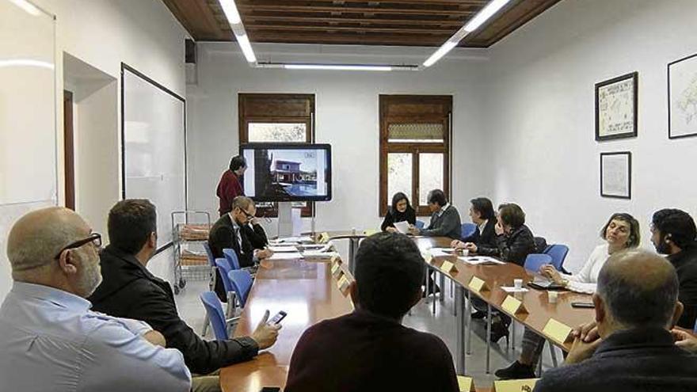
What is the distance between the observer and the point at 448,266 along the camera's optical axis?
4793 millimetres

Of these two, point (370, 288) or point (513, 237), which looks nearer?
point (370, 288)

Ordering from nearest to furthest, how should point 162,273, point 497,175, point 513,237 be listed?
point 513,237
point 162,273
point 497,175

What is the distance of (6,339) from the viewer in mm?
1557

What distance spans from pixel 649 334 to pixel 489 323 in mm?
3539

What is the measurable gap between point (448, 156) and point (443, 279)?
3418 mm

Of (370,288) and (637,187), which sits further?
(637,187)

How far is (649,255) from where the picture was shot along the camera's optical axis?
1.59 m

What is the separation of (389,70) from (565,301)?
6294 millimetres

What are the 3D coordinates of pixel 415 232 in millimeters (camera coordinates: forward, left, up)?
(7281, -803, -437)

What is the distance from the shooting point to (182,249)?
27.7 ft

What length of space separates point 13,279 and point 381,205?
26.9ft

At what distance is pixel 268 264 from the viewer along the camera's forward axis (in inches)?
194

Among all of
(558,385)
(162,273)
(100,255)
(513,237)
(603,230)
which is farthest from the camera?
(162,273)

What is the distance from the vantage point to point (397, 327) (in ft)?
5.31

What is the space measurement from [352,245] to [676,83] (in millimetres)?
4234

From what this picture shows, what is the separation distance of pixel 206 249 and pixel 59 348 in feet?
14.3

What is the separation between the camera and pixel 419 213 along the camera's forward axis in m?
9.88

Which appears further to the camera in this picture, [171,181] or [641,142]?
[171,181]

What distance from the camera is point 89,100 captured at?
544 centimetres

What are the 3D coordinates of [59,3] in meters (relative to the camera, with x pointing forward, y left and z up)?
(4.11, 1.96, 1.30)

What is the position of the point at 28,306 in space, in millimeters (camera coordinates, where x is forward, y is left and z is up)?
(1597, 843, -292)

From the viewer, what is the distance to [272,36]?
9.05 meters
